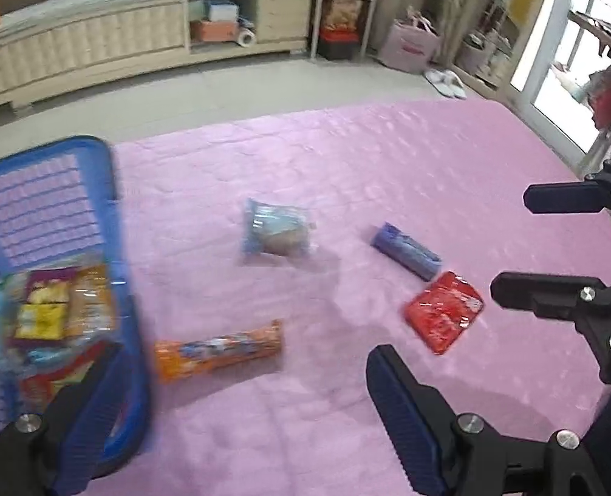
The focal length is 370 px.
The point at <58, 320> from the point at <243, 230>, distance, in millimeters?
=> 209
The point at <415, 170> from the point at <232, 353>, distance, in millimeters?
=> 358
The point at <367, 286> from the point at <36, 68>, distance, in millimeters?
=> 1509
What's the distance from my viewpoint to the point at <232, 353>, in millimeters?
=> 282
